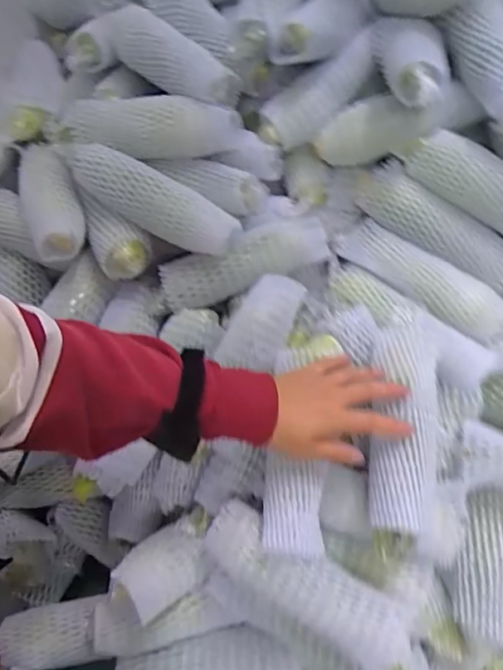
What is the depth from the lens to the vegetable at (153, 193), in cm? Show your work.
Opposite edges: (65, 150), (229, 245)
Actual size parallel to the image plane ≈ 22.4 cm
Size in pixels = √((229 - 65)² + (245 - 150)²) = 190 px
Focal length ≈ 530 px
Distance = focal length × actual size / size in pixels = 530 × 22.4 / 190 = 62.5 cm
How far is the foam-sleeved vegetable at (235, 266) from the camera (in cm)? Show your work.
Opposite edges: (163, 296), (325, 231)
Actual size parallel to the image plane ≈ 21.6 cm
Size in pixels = √((325 - 163)² + (296 - 231)²) = 175 px
Distance = focal length × actual size / size in pixels = 530 × 21.6 / 175 = 65.4 cm
